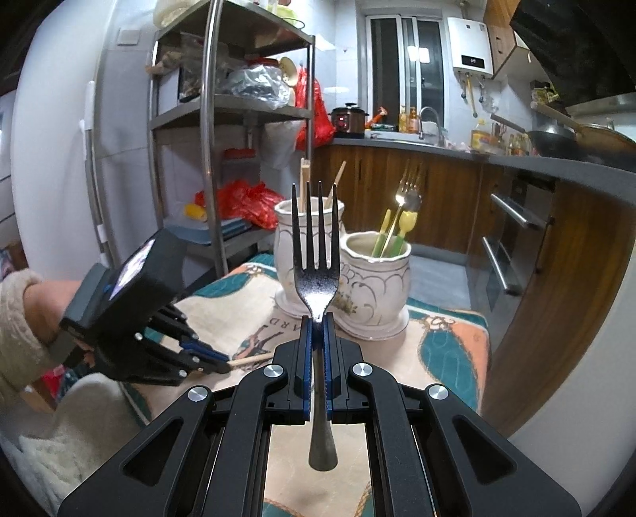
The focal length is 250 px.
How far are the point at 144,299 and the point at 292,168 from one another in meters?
1.524

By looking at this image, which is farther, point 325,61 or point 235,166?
point 325,61

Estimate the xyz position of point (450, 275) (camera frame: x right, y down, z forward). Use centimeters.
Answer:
(86.6, 8.3, 144.0)

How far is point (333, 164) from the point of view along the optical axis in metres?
1.679

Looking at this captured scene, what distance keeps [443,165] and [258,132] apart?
1134 mm

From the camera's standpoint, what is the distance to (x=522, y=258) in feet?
1.791

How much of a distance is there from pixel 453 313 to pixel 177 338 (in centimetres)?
37.1

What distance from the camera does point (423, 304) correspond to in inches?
13.73

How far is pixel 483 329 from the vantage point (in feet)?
0.965

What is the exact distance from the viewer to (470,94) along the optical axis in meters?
1.374

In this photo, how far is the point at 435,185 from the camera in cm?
142.0

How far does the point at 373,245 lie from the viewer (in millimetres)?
299

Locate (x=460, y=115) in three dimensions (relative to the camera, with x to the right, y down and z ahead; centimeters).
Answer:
(118.4, -122.9, 151.9)

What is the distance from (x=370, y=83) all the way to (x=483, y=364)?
2.445 metres

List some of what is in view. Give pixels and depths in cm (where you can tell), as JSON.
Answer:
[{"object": "kitchen counter", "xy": [517, 163], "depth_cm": 56.7}, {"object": "chopstick", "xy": [251, 361], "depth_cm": 25.5}, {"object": "holder", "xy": [342, 275]}, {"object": "metal shelf rack", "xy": [207, 119], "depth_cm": 49.1}, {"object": "steel fork", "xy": [317, 284], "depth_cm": 13.7}]

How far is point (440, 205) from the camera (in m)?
1.456

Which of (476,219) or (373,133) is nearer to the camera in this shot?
(476,219)
